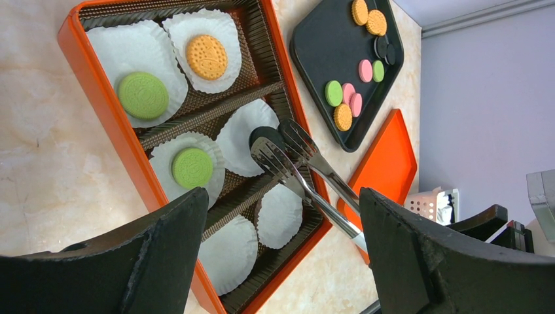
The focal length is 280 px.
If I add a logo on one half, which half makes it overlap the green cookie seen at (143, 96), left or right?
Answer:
left
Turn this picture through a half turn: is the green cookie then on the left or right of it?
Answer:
right
